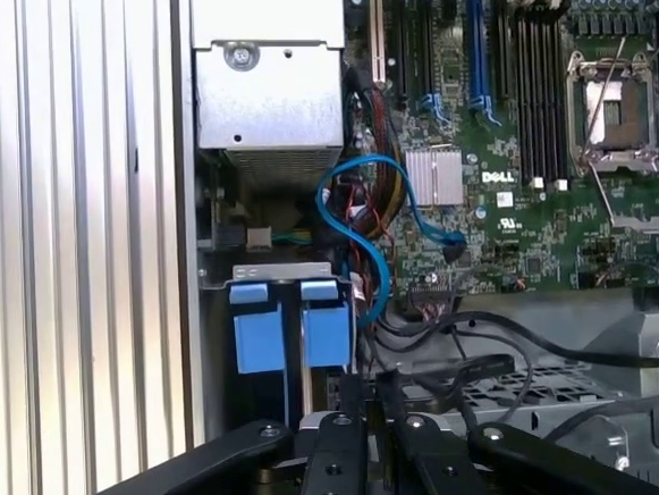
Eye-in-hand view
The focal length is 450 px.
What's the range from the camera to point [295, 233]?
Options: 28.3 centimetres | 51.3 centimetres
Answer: 28.3 centimetres
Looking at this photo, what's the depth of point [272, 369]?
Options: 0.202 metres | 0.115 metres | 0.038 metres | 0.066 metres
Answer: 0.202 metres
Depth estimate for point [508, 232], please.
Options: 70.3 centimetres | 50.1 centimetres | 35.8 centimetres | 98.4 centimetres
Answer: 35.8 centimetres
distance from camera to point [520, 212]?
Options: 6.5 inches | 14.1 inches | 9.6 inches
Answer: 14.1 inches
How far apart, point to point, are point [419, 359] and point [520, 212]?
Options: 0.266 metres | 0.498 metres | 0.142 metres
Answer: 0.142 metres
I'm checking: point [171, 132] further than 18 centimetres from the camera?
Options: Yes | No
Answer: Yes
